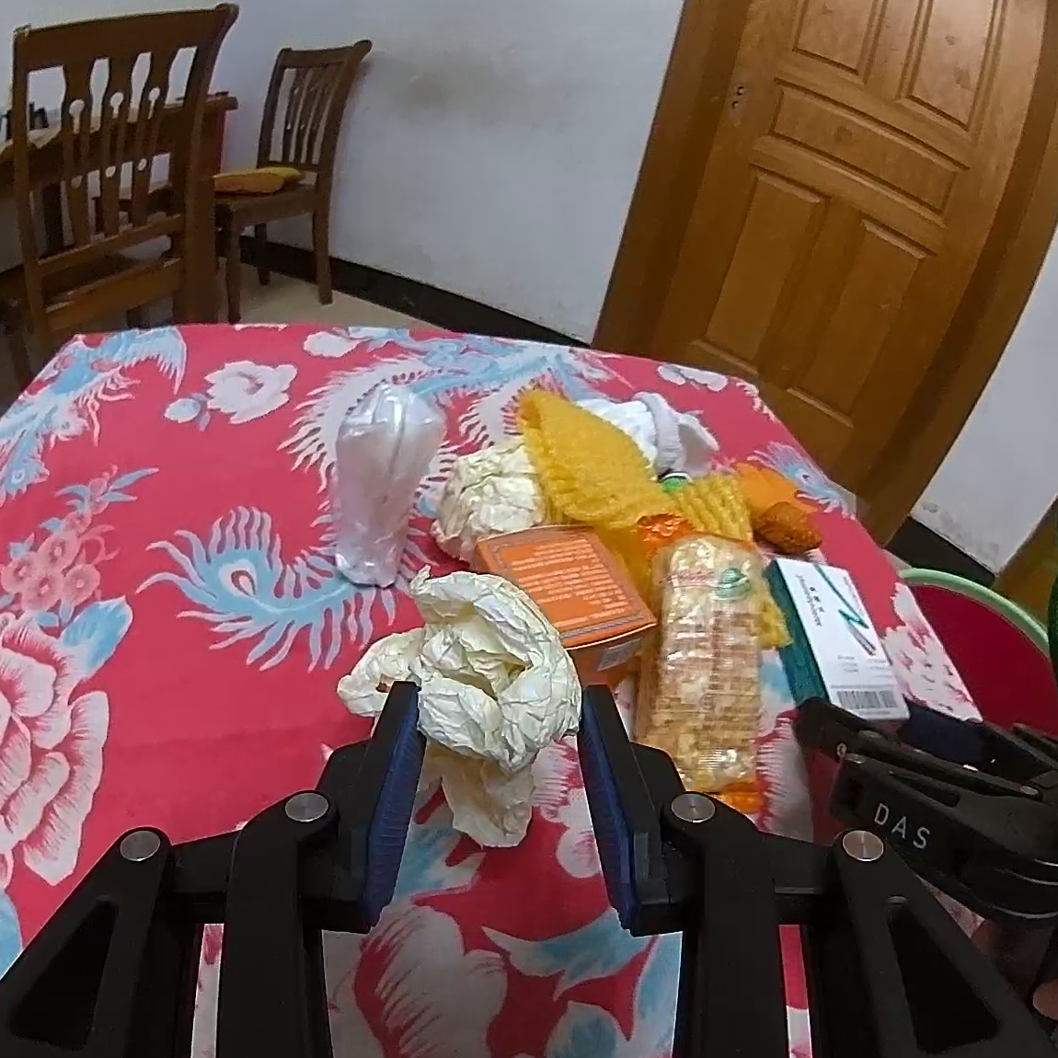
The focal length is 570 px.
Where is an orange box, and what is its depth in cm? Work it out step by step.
Location: (562, 568)
Edges: (518, 531), (635, 658)
Apparent size = √((635 − 518)² + (658 − 531)²) = 173 px
Real size ≈ 5.7 cm
Depth = focal length × real size ÷ apparent size = 570 × 5.7 ÷ 173 = 18.8 cm
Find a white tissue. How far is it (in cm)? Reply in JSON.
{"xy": [496, 672], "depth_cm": 11.6}
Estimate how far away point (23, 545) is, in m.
0.19
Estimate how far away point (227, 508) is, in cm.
23.7
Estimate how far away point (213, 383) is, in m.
0.31
